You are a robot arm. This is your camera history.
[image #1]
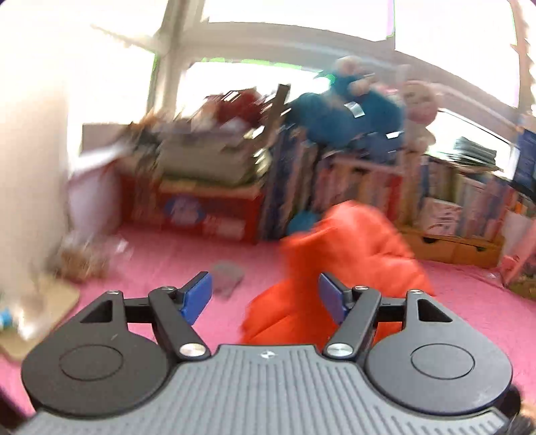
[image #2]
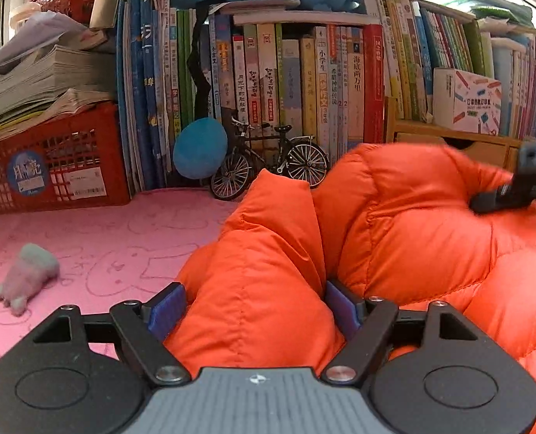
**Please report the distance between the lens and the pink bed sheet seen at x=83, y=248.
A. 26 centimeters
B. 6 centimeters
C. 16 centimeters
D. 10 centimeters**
A

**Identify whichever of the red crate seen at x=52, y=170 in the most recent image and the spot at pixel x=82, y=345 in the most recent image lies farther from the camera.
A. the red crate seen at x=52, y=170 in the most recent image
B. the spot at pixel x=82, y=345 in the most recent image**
A

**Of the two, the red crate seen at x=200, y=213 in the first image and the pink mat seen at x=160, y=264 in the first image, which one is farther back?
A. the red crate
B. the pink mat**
A

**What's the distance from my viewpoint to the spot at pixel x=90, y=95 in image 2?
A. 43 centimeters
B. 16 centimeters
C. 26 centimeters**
C

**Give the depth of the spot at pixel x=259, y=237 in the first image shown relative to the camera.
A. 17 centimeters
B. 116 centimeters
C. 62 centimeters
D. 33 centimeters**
C

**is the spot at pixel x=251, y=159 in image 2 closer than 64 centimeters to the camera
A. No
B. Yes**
B

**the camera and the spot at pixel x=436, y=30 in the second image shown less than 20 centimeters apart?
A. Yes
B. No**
B

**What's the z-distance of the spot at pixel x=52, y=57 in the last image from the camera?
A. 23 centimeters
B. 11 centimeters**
A

